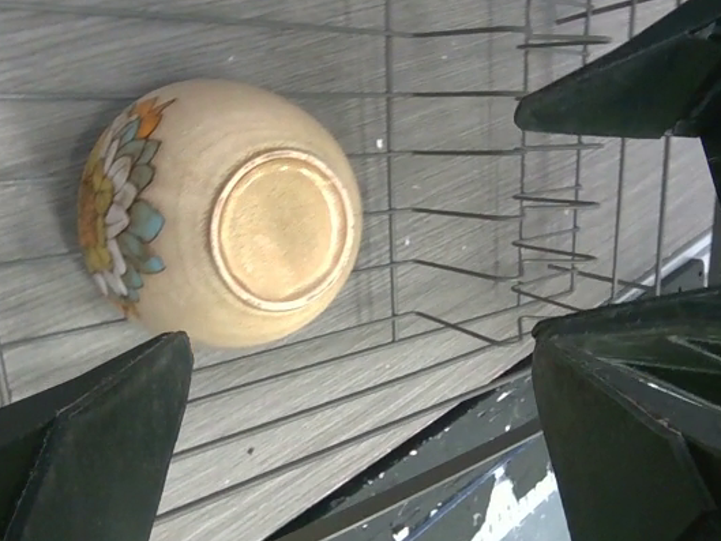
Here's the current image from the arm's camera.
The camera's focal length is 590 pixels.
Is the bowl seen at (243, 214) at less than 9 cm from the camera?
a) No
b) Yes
a
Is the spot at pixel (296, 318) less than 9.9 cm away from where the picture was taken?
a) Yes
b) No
b
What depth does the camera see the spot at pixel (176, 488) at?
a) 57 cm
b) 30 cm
b
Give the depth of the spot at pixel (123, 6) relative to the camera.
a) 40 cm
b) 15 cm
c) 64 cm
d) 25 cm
d
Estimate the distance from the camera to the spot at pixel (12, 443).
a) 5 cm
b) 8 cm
b
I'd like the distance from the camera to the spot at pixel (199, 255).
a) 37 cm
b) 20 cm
b
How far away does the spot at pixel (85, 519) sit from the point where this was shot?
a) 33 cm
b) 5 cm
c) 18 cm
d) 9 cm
d
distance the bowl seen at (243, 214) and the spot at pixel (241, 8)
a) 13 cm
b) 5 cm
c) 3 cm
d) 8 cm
a
